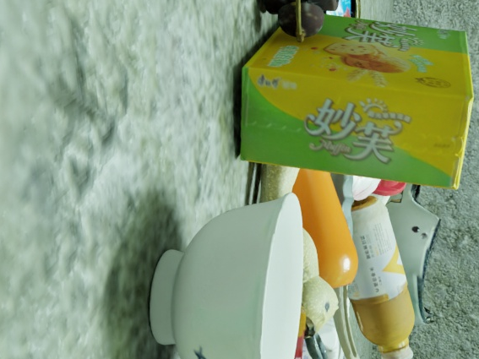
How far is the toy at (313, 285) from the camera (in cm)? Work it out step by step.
Endpoints: (269, 165), (318, 332)
Actual size ~ 13.5 cm
Apparent size = sqrt((318 - 269)**2 + (332 - 165)**2) = 174 px
Focal length ~ 780 px
Depth = focal length * actual size / apparent size = 780 * 13.5 / 174 = 60.5 cm
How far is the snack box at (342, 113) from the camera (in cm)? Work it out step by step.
Endpoints: (241, 102), (472, 102)
Actual size ~ 18.1 cm
Apparent size = 472 - 241 = 231 px
Depth = focal length * actual size / apparent size = 780 * 18.1 / 231 = 61.1 cm
